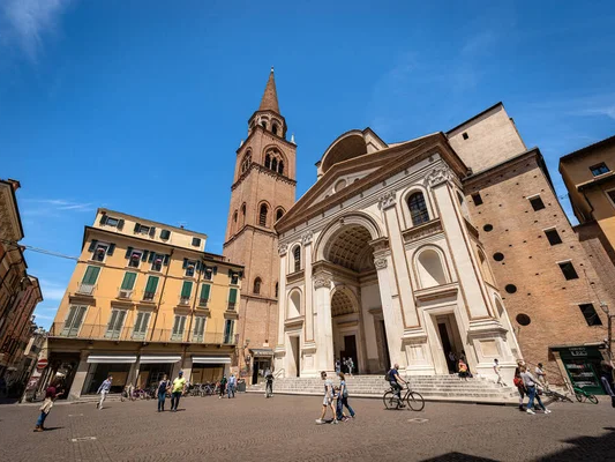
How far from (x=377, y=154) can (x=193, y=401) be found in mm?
19189

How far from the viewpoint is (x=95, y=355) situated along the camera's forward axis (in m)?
18.7

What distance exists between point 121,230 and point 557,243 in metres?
29.5

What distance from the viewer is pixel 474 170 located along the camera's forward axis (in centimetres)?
2049

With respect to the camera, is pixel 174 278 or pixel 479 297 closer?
pixel 479 297

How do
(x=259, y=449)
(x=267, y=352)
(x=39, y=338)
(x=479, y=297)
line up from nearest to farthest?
1. (x=259, y=449)
2. (x=479, y=297)
3. (x=267, y=352)
4. (x=39, y=338)

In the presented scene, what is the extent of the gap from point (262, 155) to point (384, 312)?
2670cm

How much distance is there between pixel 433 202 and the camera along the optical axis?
16017mm

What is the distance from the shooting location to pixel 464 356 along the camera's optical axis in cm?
1381

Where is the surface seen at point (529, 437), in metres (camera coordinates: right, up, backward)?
(4.13, -3.83, -5.21)

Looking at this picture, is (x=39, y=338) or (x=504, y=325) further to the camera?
(x=39, y=338)

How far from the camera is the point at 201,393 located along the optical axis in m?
19.9

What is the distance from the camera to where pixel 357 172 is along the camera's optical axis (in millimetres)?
21475

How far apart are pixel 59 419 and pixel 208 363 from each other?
44.5 feet

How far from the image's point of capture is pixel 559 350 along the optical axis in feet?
43.5

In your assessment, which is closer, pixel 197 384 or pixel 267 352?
pixel 197 384

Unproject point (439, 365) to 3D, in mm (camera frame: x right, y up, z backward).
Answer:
(6150, -6274, -13108)

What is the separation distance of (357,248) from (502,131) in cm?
1353

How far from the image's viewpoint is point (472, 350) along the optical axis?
12.2 metres

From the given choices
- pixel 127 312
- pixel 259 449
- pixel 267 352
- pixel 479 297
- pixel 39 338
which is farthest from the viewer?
pixel 39 338

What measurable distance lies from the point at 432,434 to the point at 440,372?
862 centimetres

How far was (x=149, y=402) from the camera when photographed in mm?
15966

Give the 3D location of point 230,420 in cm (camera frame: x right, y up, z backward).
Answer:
(-224, -551, -822)
